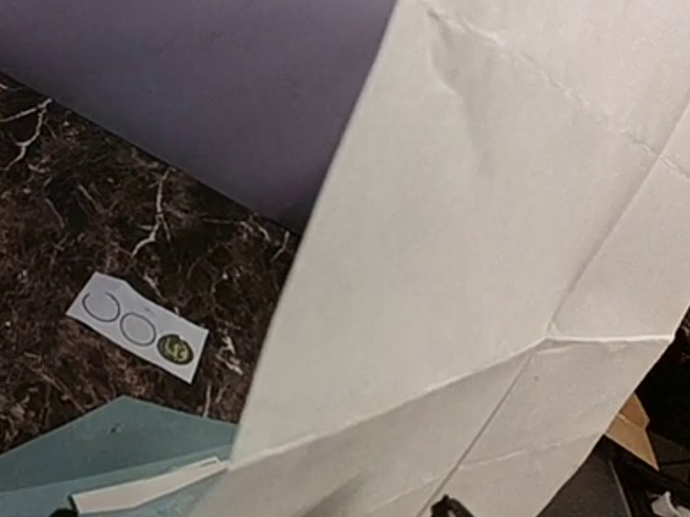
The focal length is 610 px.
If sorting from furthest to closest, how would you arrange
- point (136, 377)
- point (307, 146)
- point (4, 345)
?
point (307, 146), point (136, 377), point (4, 345)

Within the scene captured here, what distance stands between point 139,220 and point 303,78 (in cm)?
28.3

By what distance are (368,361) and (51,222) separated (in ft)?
1.60

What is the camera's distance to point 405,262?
0.09 metres

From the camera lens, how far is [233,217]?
0.70m

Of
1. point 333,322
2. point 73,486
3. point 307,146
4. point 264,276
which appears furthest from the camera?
point 307,146

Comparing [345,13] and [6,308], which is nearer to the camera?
[6,308]

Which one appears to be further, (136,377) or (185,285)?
(185,285)

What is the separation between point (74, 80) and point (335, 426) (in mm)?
762

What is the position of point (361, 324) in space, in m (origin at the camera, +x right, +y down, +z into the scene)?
(0.003, 0.010, 0.093)

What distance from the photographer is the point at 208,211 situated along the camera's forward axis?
68.6cm

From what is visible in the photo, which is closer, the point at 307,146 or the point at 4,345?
the point at 4,345

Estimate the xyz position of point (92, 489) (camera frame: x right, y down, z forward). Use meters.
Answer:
(-0.146, 0.142, 0.323)

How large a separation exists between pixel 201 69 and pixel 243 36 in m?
0.07

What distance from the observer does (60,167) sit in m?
0.57

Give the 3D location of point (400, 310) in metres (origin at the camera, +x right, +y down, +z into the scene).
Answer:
(0.009, 0.008, 0.097)

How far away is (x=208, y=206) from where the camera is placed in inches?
27.34

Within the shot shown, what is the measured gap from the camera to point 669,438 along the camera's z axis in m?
3.30

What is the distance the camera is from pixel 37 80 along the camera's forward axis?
2.349ft

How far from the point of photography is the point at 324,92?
0.74 meters

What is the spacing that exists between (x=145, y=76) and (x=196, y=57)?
74 mm

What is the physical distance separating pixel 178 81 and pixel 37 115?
191 millimetres

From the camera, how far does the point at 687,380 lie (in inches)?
122.07
